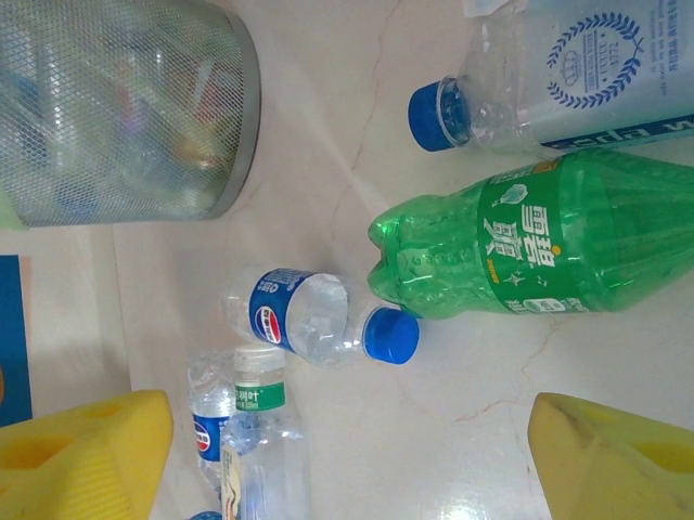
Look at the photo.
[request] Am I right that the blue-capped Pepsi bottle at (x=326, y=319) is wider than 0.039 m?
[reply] yep
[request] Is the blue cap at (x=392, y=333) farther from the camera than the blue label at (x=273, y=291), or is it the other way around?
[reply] the blue label
